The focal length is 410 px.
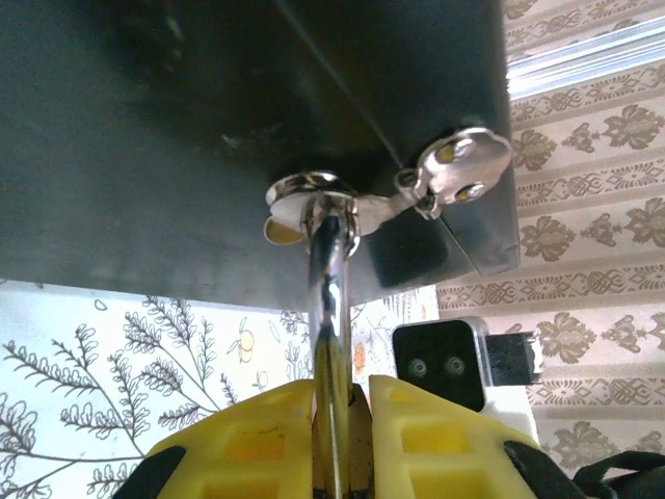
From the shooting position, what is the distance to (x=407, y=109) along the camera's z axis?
61 millimetres

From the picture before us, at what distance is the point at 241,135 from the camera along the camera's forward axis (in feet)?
0.202

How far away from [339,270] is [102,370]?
84 mm

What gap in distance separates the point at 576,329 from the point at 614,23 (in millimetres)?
423

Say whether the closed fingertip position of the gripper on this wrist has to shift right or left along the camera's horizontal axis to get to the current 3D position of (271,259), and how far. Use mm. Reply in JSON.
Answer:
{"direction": "left", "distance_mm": 20}

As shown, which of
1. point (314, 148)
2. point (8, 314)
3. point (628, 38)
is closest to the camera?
point (314, 148)

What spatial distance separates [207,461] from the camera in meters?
0.060

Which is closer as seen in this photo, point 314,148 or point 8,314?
point 314,148

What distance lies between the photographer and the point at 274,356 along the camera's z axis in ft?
0.622

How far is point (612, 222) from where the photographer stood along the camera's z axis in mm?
552

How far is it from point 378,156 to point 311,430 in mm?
49

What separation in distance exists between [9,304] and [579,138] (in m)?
0.684

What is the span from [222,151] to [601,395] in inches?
24.14

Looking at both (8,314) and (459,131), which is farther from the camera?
(8,314)

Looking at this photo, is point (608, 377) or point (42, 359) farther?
point (608, 377)

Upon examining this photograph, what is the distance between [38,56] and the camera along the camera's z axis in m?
0.044

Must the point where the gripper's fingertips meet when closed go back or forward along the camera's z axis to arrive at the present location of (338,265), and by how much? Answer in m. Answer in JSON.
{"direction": "back", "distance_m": 0.024}

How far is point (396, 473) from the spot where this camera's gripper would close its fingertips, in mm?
38

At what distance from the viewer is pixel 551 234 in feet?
1.909

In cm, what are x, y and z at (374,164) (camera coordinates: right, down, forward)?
(0.7, -1.5, 7.3)

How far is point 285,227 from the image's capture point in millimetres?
92

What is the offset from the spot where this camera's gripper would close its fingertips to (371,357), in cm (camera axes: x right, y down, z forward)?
(2.5, 4.6, 21.1)

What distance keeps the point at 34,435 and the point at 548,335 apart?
1.947ft

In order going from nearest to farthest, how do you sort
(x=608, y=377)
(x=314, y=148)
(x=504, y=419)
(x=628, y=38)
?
(x=314, y=148), (x=504, y=419), (x=608, y=377), (x=628, y=38)

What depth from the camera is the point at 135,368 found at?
4.79 inches

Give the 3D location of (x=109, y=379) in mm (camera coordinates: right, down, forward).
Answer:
(-64, 37, 113)

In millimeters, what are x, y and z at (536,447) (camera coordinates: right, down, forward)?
(31, 30, 61)
